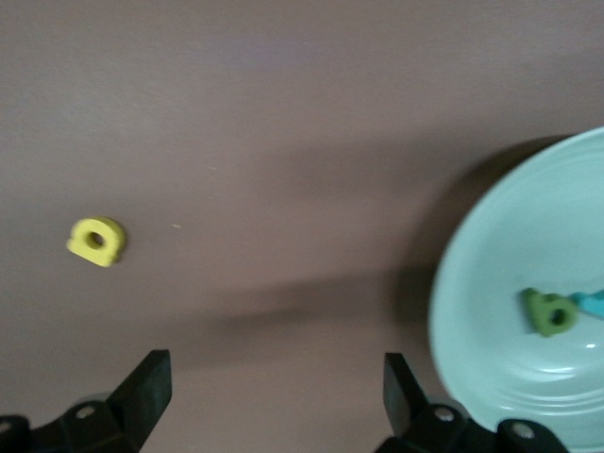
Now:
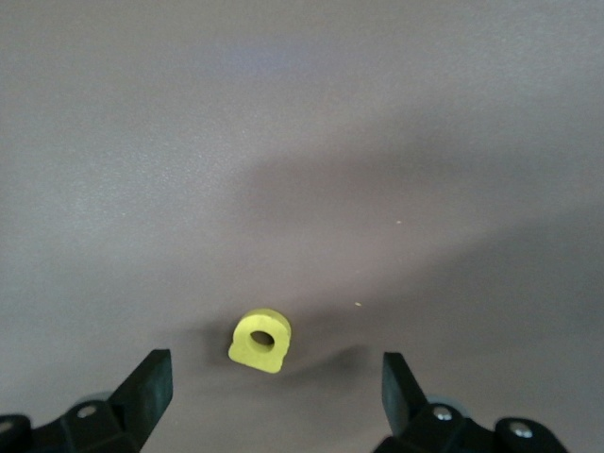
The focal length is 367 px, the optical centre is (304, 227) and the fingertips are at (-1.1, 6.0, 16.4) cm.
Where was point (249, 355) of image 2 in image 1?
[83, 249]
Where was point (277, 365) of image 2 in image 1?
[107, 261]
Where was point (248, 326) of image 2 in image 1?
[85, 226]
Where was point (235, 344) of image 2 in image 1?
[72, 239]
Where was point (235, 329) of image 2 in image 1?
[73, 227]
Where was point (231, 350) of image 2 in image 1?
[68, 242]
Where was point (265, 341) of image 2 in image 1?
[98, 241]
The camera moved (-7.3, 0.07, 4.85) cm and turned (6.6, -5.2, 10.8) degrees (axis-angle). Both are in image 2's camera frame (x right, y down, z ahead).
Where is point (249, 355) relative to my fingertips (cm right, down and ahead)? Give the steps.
In image 1: (83, 249)
Lens distortion: small
Without the rotation = (83, 249) rotated by (-6.6, 5.2, -10.8) degrees = (134, 327)
Parallax in x = 134 - 249 = -115 px
Pixels from centre = 134 - 304 = -170 px
Depth = (focal length × move right - pixels from centre × move ahead) / parallax = (367 × (-7.3) - (-170) × 4.85) / (-115) = (-2679.1 - (-824.5)) / (-115) = -1854.6 / (-115) = 16.1 cm
Right of the camera = (x - centre x) × depth / focal length = (249 - 304) × 16.1 / 367 = -2.4 cm
Down from the camera = (y - centre y) × depth / focal length = (355 - 227) × 16.1 / 367 = 5.6 cm
From the fingertips = (right, down, depth) - fingertips = (-2.4, 5.6, 16.1) - (-1.1, 6.0, 16.4) = (-1.3, -0.4, -0.3) cm
Is that point where the fingertips would close? yes
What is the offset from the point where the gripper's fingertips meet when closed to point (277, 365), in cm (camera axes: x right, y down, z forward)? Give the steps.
In image 1: (107, 261)
Lens distortion: small
Without the rotation = (107, 261) rotated by (-6.6, 5.2, -10.8) degrees = (157, 335)
Parallax in x = 157 - 277 = -120 px
Pixels from centre = 157 - 304 = -147 px
Depth = (focal length × move right - pixels from centre × move ahead) / parallax = (367 × (-7.3) - (-147) × 4.85) / (-120) = (-2679.1 - (-712.95)) / (-120) = -1966.15 / (-120) = 16.4 cm
Right of the camera = (x - centre x) × depth / focal length = (277 - 304) × 16.4 / 367 = -1.2 cm
Down from the camera = (y - centre y) × depth / focal length = (365 - 227) × 16.4 / 367 = 6.2 cm
From the fingertips = (right, down, depth) - fingertips = (-1.2, 6.2, 16.4) - (-1.1, 6.0, 16.4) = (-0.1, 0.2, 0.0) cm
Is that point where the fingertips would close? yes
